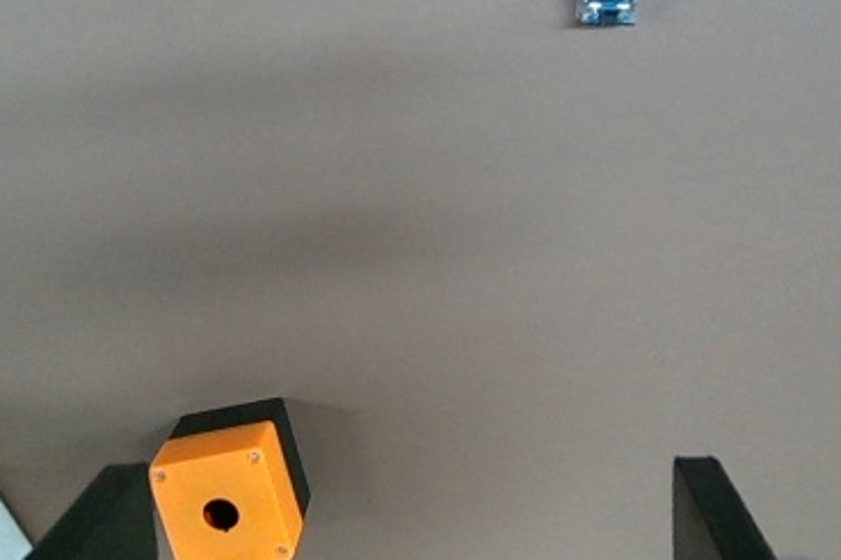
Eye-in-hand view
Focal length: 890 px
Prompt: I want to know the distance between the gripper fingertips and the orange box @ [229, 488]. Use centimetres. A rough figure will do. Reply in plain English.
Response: The orange box is located 41 cm from the end effector's fingertips.

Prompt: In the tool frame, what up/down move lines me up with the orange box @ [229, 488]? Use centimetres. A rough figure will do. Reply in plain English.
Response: In gripper coordinates, the vertical correction needed to align with the orange box @ [229, 488] is 18 cm down.

